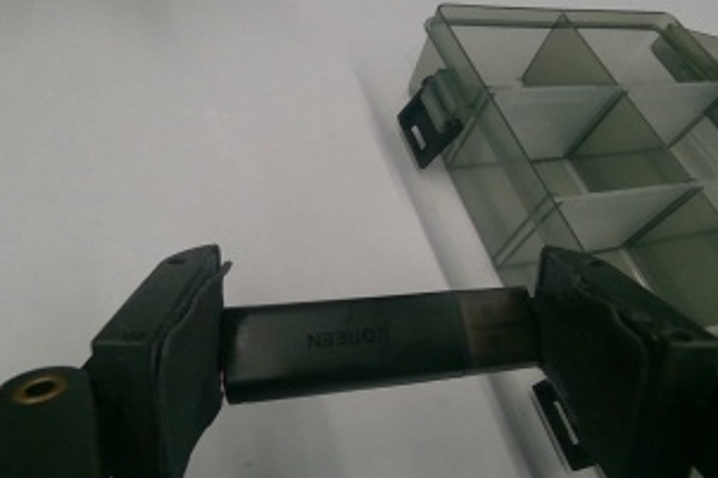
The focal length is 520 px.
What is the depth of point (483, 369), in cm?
8.4
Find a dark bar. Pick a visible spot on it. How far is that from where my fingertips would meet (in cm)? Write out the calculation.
Where the fingertips would meet: at (375, 277), depth: about 11.2 cm
Dark bar: at (305, 348), depth: about 8.1 cm
Forward = object depth - fingertip depth = 8.1 - 11.2 = -3.1 cm
Right of the fingertips: about -1.3 cm
Down from the fingertips: about 0.9 cm
Straight-line distance = sqrt(forward^2 + right^2 + down^2) = sqrt((-3.1)^2 + (-1.3)^2 + 0.9^2) = 3.5 cm
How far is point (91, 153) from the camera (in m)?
0.18
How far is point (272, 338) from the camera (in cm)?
8.1
